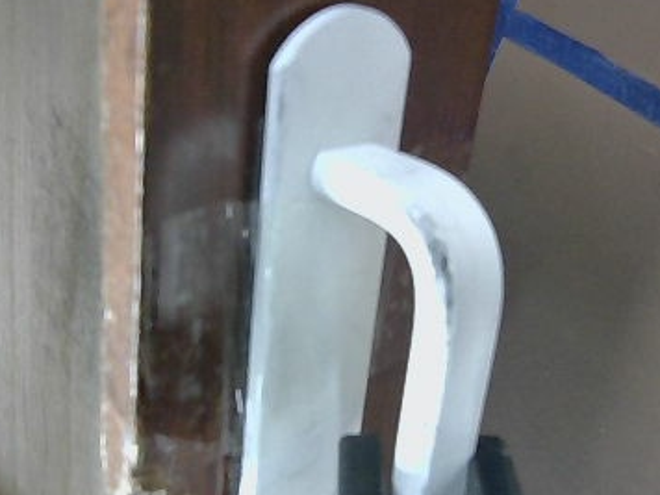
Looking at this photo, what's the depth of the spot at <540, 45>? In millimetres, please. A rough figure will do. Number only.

282

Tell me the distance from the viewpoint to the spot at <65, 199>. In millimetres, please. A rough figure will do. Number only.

301

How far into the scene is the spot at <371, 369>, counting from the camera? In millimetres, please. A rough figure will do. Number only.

158

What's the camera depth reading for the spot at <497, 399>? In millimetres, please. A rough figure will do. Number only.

322

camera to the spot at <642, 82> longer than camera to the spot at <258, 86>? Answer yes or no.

Yes

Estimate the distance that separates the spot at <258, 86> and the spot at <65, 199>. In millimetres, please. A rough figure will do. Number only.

191

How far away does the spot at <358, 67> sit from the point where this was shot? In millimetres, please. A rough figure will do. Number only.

134

